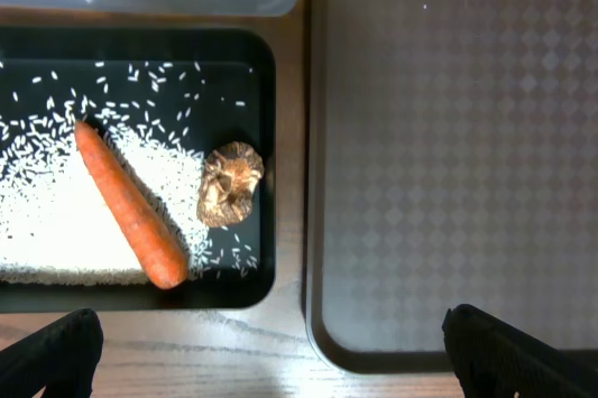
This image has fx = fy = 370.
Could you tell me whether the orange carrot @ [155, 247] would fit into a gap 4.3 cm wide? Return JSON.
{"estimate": true}
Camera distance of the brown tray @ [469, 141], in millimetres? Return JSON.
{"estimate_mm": 287}
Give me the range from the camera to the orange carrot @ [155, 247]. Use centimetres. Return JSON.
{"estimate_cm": 25.2}
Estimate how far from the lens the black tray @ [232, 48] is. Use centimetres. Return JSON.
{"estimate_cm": 26.5}
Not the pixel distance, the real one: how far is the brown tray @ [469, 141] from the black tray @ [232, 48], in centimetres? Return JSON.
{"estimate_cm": 19.7}
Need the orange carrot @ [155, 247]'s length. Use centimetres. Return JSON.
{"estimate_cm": 13.4}
